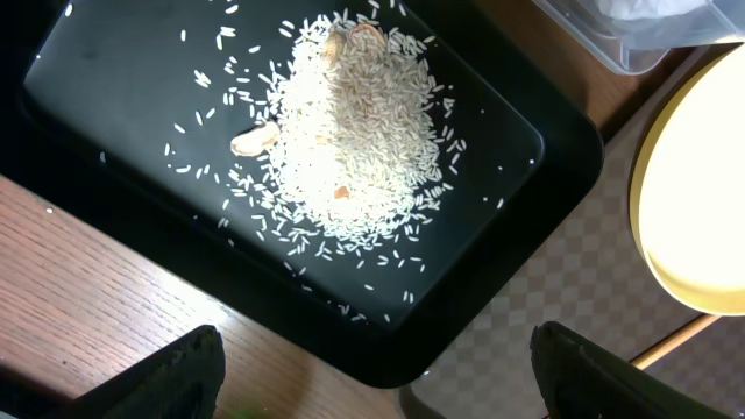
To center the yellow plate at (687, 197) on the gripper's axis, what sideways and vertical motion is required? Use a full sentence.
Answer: Aligning the claw with the yellow plate at (687, 197) in the gripper's frame takes 20.6cm to the right and 2.9cm down.
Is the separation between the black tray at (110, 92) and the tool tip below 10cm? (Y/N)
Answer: N.
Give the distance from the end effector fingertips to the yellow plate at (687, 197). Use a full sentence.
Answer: Measured from the fingertips, the yellow plate at (687, 197) is 25.9cm away.
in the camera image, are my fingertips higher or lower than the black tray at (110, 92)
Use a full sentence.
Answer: The fingertips are lower in the camera image.
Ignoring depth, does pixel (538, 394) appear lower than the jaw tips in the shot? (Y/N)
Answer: Y.
